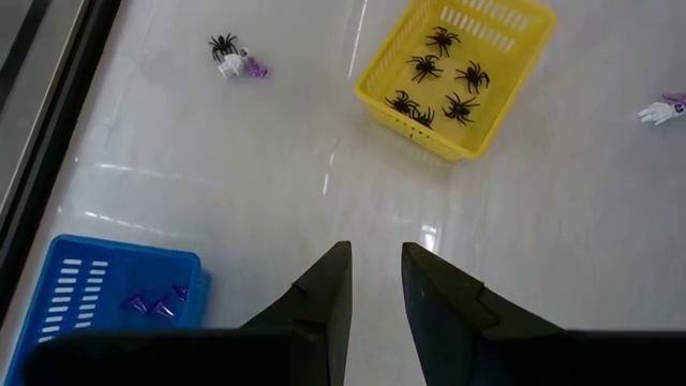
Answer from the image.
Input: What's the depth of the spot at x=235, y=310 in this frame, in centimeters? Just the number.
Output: 29.3
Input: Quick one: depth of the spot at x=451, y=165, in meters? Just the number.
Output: 0.316
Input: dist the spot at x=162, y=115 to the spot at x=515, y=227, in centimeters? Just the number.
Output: 34.4
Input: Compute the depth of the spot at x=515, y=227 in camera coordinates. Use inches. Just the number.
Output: 11.9
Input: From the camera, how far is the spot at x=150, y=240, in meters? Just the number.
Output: 0.308
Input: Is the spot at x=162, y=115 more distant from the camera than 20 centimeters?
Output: yes
